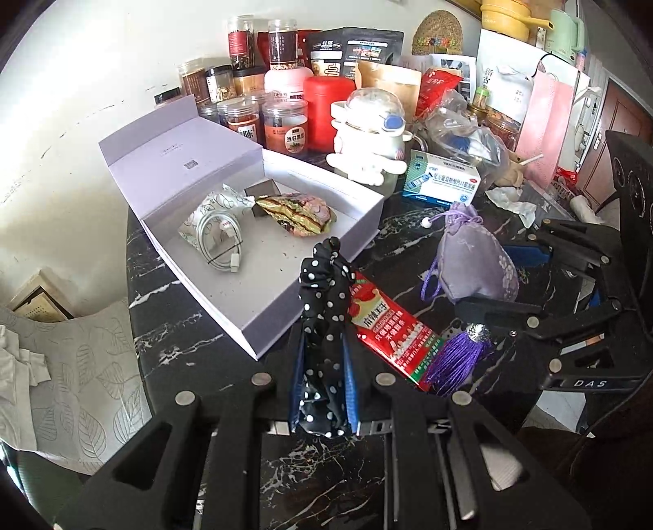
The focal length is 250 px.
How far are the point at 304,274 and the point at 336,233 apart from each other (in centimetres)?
21.0

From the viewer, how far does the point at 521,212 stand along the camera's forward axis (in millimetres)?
353

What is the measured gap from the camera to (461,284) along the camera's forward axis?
122 mm

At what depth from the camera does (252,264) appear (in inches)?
11.51

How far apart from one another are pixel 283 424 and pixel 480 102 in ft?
2.573

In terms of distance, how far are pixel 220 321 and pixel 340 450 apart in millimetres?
165

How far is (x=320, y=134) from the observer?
450 millimetres

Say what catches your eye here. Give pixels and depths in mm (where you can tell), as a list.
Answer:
- polka-dot scrunchie (324,326): 115 mm
- lavender box (367,212): 272 mm
- table (196,347): 227 mm
- cable (220,237)
- red packet (391,330): 235 mm

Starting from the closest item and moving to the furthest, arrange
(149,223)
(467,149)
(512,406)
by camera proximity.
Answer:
(512,406)
(149,223)
(467,149)

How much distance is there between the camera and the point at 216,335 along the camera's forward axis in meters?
0.237

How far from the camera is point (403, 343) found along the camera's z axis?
22.6 centimetres

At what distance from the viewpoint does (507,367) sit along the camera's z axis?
20.9cm

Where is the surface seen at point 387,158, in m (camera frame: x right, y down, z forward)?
(0.083, -0.135, 0.297)

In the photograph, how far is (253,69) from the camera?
1.376ft

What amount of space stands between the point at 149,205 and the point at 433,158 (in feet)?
1.407

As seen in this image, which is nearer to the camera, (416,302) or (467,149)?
(416,302)

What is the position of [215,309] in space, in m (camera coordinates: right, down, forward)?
(-0.089, 0.039, 0.192)
